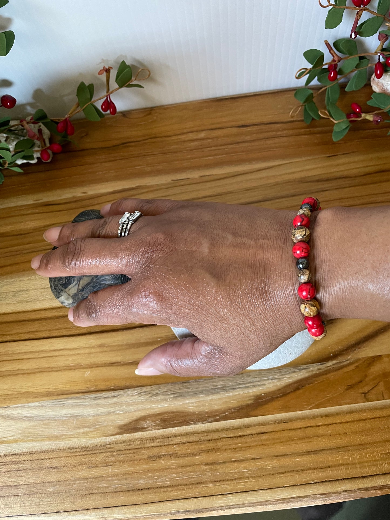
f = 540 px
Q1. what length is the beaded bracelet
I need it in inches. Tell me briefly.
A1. Estimated 2.6 inches.

